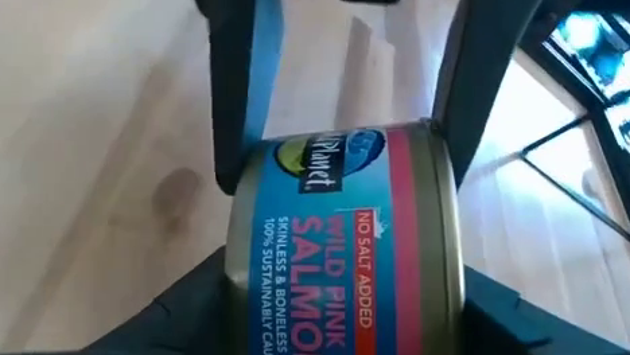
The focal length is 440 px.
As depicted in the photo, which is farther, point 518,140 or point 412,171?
point 518,140

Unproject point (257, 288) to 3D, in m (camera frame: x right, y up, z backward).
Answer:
(-0.011, -0.021, -0.081)

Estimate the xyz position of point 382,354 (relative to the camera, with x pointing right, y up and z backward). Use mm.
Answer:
(12, -31, -76)

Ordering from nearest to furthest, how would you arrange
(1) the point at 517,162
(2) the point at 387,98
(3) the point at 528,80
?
(2) the point at 387,98 < (1) the point at 517,162 < (3) the point at 528,80

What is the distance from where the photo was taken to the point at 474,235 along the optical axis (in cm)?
29.7

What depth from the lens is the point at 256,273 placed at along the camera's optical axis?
8.2 centimetres

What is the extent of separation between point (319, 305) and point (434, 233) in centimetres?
2.4

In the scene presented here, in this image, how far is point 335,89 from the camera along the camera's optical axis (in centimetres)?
28.2

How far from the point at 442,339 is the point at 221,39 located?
0.260ft

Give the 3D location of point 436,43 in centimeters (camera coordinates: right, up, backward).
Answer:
(11.4, 12.6, -42.2)

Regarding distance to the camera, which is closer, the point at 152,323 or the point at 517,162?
the point at 152,323

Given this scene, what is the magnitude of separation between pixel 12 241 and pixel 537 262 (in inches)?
13.10

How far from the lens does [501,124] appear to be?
1.382 feet

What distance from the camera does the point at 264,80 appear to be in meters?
0.113

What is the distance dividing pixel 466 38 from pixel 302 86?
0.558ft

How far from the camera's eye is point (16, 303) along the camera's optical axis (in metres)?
0.124

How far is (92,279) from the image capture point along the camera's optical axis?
0.460ft

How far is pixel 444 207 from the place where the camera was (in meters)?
0.083

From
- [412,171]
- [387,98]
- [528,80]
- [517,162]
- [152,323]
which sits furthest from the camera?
[528,80]

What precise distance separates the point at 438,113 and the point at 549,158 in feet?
1.339

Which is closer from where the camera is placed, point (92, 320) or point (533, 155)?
point (92, 320)

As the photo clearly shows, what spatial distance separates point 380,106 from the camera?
1.001ft

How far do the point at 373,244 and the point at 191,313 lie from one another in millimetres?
34
